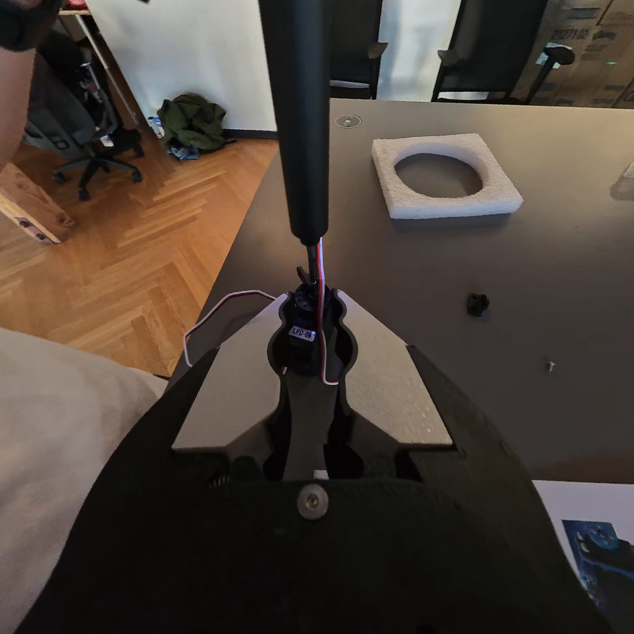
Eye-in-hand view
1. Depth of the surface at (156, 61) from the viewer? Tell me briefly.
Approximately 2.04 m.
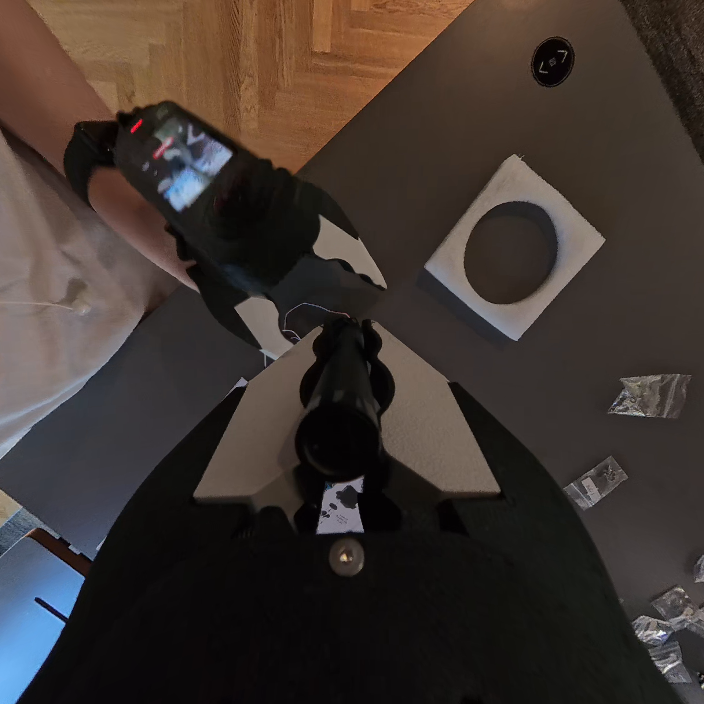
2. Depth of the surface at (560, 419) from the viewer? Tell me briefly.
Approximately 0.32 m.
